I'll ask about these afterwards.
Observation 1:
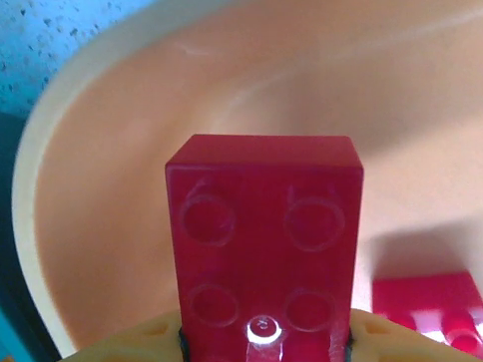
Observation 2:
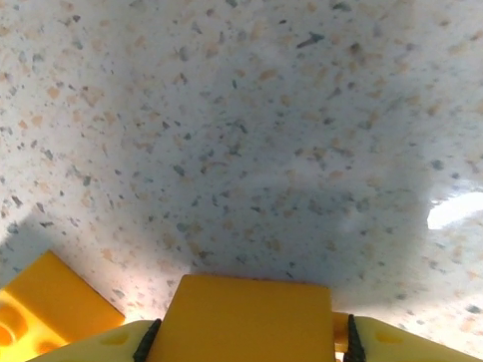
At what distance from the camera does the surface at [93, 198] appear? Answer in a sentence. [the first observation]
From where the picture was taken, the surface at [93, 198] is about 9.2 cm away.
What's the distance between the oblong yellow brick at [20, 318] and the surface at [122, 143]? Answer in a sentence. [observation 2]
The estimated distance from the surface at [122, 143] to the oblong yellow brick at [20, 318] is 5.2 cm.
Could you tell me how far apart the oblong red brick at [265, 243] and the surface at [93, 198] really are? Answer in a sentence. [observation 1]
In the real scene, the oblong red brick at [265, 243] and the surface at [93, 198] are separated by 4.7 cm, point to point.
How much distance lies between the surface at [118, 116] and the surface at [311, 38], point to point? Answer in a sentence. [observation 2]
Measured in 3D, the distance from the surface at [118, 116] to the surface at [311, 38] is 4.8 cm.
